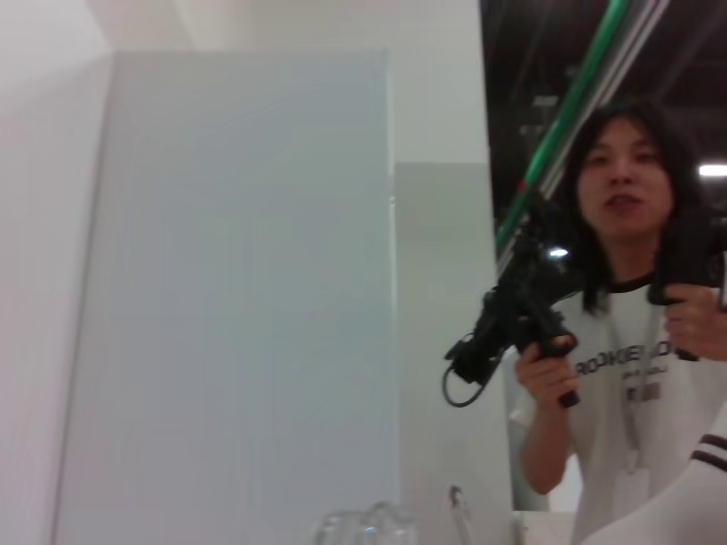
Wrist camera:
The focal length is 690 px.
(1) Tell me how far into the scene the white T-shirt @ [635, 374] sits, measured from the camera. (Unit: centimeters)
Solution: 98.9 centimeters
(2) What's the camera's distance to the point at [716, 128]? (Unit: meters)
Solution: 4.584 meters
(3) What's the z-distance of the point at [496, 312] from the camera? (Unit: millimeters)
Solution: 892 millimeters
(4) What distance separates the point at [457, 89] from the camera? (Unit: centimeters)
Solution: 208.5 centimeters
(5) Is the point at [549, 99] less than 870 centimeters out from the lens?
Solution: yes
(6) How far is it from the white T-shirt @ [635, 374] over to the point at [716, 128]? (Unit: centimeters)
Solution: 424.3 centimeters
